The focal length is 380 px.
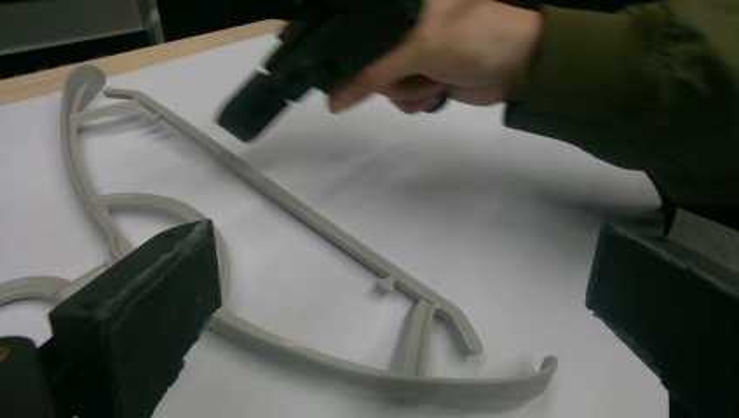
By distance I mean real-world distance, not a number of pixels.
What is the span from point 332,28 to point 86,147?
237 mm

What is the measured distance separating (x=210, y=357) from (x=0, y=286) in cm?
12.2

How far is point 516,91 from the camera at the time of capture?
0.777ft

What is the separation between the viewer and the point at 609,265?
8.4cm

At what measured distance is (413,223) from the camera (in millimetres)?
284

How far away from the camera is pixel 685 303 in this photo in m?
0.067

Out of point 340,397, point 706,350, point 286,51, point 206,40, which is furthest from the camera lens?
point 206,40

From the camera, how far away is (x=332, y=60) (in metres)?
0.201

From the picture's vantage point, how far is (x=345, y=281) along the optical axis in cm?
23.7

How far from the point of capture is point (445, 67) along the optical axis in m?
0.214

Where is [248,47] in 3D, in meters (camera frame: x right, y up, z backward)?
(-0.155, 0.206, -0.480)

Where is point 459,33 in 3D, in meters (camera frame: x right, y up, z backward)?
(0.049, 0.096, -0.206)

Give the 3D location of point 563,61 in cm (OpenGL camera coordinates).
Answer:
(11.2, 8.6, -21.8)

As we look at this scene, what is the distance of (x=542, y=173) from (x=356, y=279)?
0.220 meters

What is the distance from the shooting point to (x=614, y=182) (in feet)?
1.171

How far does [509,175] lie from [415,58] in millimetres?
178

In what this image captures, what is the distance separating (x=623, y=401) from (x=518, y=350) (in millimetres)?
56

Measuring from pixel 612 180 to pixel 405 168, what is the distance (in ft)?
0.666

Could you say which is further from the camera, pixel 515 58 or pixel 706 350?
pixel 515 58

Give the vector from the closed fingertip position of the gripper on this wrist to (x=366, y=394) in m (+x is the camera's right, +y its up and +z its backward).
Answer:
(-0.011, -0.085, -0.074)

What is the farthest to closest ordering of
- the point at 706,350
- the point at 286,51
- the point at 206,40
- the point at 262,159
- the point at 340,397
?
the point at 206,40 > the point at 262,159 > the point at 286,51 > the point at 340,397 > the point at 706,350

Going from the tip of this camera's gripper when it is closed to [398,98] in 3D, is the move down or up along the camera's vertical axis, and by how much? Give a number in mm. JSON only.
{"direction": "up", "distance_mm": 80}

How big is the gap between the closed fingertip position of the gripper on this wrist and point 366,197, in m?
0.186

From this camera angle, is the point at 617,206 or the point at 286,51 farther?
the point at 617,206

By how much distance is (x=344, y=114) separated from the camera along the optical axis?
0.390 metres

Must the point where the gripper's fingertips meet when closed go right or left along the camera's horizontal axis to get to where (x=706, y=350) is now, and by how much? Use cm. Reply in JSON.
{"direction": "right", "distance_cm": 4.8}
